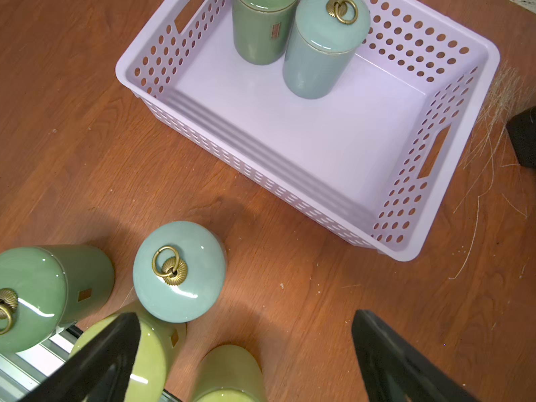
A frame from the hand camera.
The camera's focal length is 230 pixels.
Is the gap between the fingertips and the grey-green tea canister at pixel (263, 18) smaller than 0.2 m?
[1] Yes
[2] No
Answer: [2]
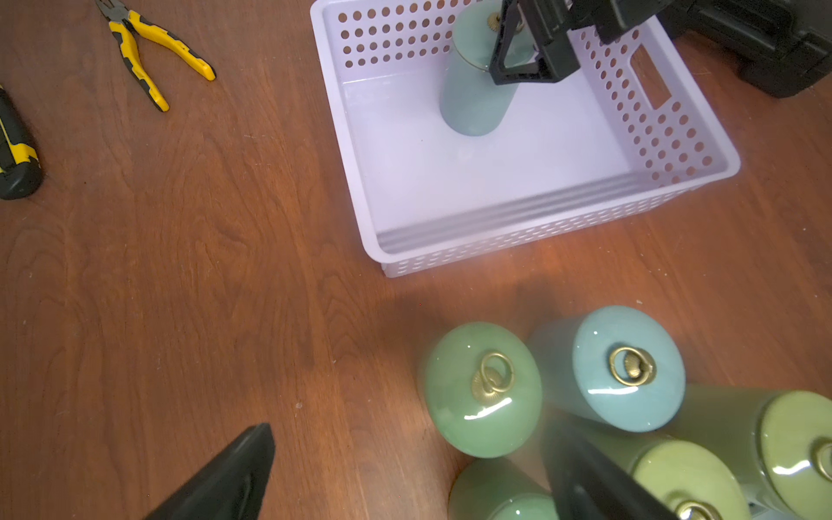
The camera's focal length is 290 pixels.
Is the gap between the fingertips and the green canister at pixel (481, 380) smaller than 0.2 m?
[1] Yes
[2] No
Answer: [1]
